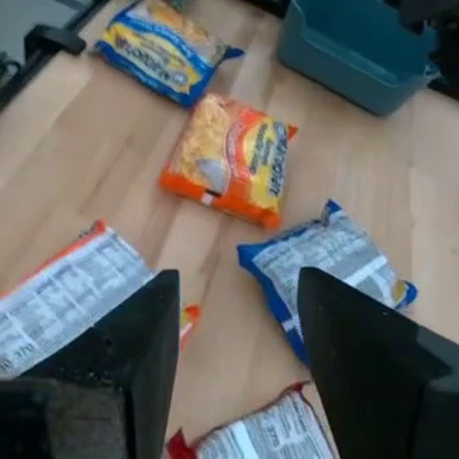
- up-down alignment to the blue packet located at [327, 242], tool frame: 9.7 cm down
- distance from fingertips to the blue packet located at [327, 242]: 27.1 cm
